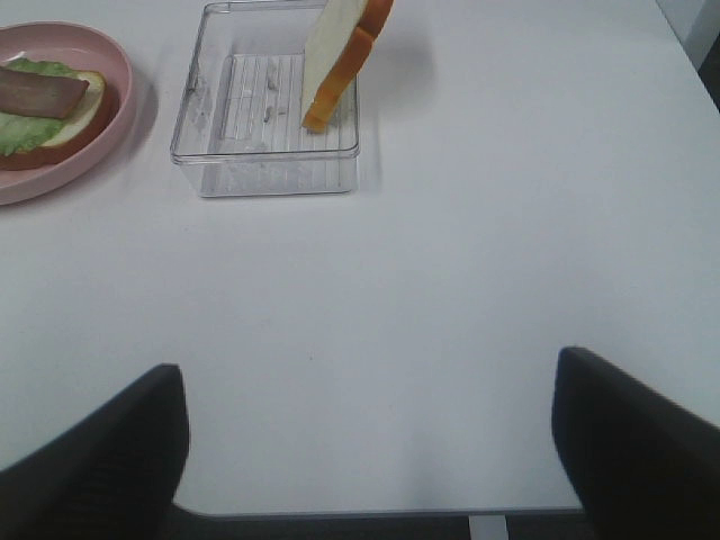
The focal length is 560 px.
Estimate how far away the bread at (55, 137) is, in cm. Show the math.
Physical size ≈ 9.4 cm
Endpoints: (27, 168), (106, 84)
Apparent size = sqrt((106 - 27)^2 + (168 - 84)^2) = 115 px
Distance = focal length * physical size / apparent size = 560 * 9.4 / 115 = 45.8 cm
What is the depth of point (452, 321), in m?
0.367
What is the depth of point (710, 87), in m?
0.525
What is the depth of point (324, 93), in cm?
43.4
